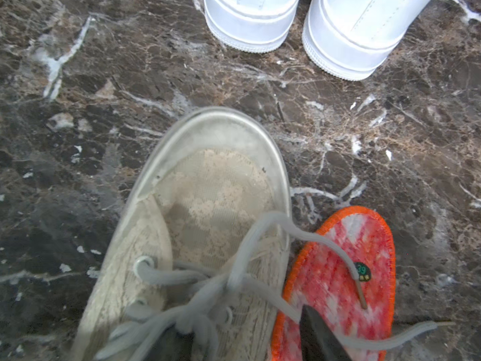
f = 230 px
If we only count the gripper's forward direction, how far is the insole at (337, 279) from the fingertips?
About 5.4 centimeters
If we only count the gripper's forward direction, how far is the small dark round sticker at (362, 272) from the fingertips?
About 5.9 centimeters
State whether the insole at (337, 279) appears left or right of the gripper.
Right
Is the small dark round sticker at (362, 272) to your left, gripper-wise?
No
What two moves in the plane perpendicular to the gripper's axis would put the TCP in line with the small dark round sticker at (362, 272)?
Right by 8.4 centimeters and down by 3.4 centimeters
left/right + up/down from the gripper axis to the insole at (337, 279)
Right by 6.4 centimeters and down by 3.5 centimeters
